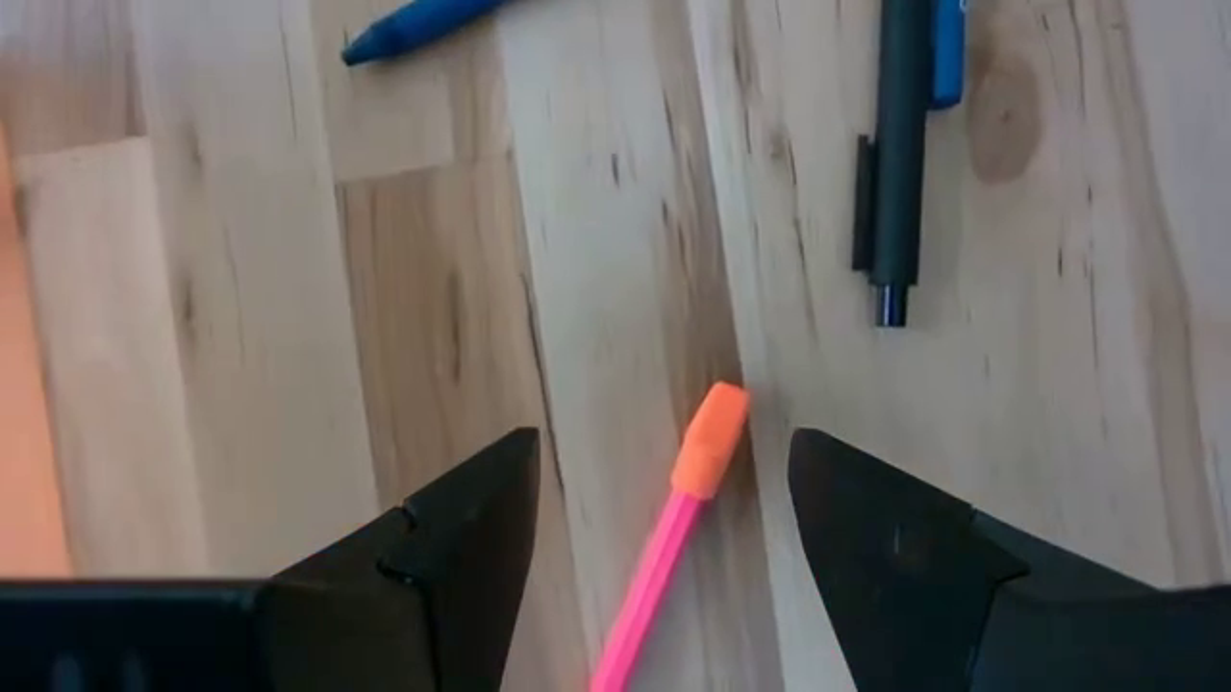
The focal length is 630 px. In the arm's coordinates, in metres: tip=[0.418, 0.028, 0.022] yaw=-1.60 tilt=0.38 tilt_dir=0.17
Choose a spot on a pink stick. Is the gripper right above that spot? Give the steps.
Pink stick: pixel (664, 548)
Going straight down, the gripper lands at: (676, 441)
Gap right in the picture ~ -0.003 m
Gap up in the picture ~ -0.024 m
Picture right, in the arm's axes = (cos(yaw), sin(yaw)) = (cos(-1.60), sin(-1.60)) = (-0.029, -1.000)
Picture up, in the arm's axes = (-sin(yaw), cos(yaw)) = (1.000, -0.029)
Move = gap right * picture right + gap up * picture up = -0.003 * (-0.029, -1.000) + (-0.024) * (1.000, -0.029) = (-0.024, 0.004) m
Target = tip + move = (0.418, 0.028) + (-0.024, 0.004) = (0.394, 0.032) m
Distance to move = sqrt((-0.024)**2 + 0.004**2) = 0.024 m
Lined up (within 0.02 m)? 0.024 >= 0.02, so no
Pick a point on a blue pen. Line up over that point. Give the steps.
Blue pen: pixel (404, 39)
Going straight down, the gripper lands at: (676, 441)
Gap right in the picture ~ -0.064 m
Gap up in the picture ~ 0.093 m
Picture right, in the arm's axes = (cos(yaw), sin(yaw)) = (cos(-1.60), sin(-1.60)) = (-0.029, -1.000)
Picture up, in the arm's axes = (-sin(yaw), cos(yaw)) = (1.000, -0.029)
Move = gap right * picture right + gap up * picture up = -0.064 * (-0.029, -1.000) + 0.093 * (1.000, -0.029) = (0.095, 0.061) m
Target = tip + move = (0.418, 0.028) + (0.095, 0.061) = (0.513, 0.089) m
Distance to move = sqrt(0.095**2 + 0.061**2) = 0.113 m
Lined up already (within 0.02 m)? 0.113 >= 0.02, so no
